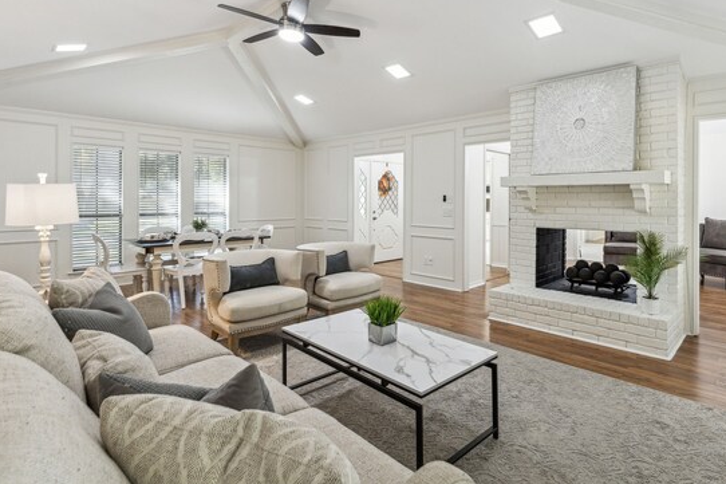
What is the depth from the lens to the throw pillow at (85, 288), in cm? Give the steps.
Edge pixels: (48, 301), (115, 280)
Real span parallel to the image plane ≈ 37.2 cm
Apparent span = √((115 − 48)² + (301 − 280)²) = 70 px
Focal length ≈ 400 px
Depth = focal length × real span ÷ apparent span = 400 × 37.2 ÷ 70 = 212.6 cm
